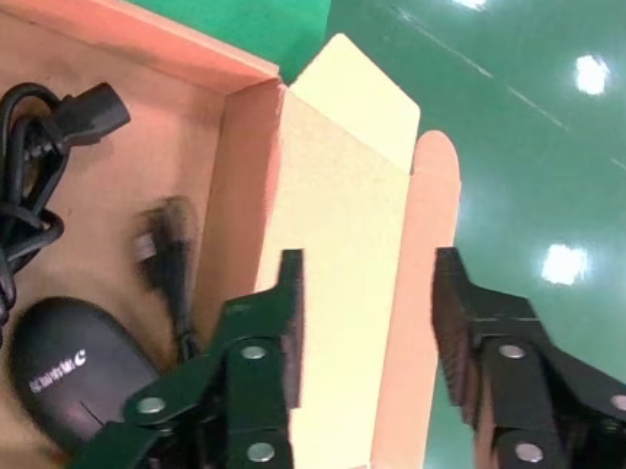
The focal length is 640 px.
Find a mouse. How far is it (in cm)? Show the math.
Position in the image: (80, 365)
Edge pixels: (28, 412), (118, 321)
Apparent span = sqrt((118 - 28)^2 + (412 - 321)^2) = 128 px
Real span ≈ 6.1 cm
Distance = focal length * real span / apparent span = 640 * 6.1 / 128 = 30.5 cm
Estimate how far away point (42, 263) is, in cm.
32.0
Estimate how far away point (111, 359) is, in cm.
32.6
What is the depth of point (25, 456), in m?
0.314
